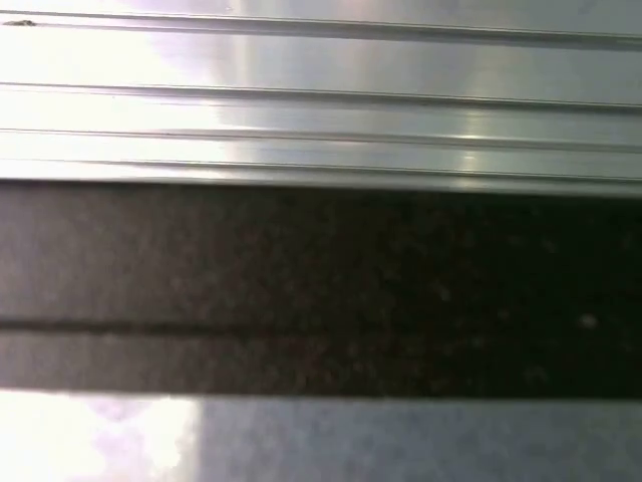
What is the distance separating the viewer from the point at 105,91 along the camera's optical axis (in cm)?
20.1

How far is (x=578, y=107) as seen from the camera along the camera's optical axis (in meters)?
0.204

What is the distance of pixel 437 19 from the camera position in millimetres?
208

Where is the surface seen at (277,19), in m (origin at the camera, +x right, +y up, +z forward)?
(-0.023, 0.119, 0.206)

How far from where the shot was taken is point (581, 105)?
0.204 metres

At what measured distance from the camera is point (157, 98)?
20.2 cm

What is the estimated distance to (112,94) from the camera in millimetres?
201

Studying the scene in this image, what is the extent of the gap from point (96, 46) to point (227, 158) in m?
0.091

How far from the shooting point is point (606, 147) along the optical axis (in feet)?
0.664

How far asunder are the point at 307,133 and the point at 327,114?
0.014 meters

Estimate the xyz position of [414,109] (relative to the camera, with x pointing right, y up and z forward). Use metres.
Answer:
(0.048, 0.070, 0.204)

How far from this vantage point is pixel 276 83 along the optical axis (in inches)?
8.00

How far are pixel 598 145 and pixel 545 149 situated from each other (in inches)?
1.09

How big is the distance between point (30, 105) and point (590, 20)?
29.4 centimetres

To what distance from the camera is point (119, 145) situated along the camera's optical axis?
0.199 m

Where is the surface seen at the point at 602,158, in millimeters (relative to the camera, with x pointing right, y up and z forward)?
(144, 45, 200)

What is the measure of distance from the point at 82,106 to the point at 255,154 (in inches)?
3.62

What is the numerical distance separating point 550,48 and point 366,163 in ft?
0.380
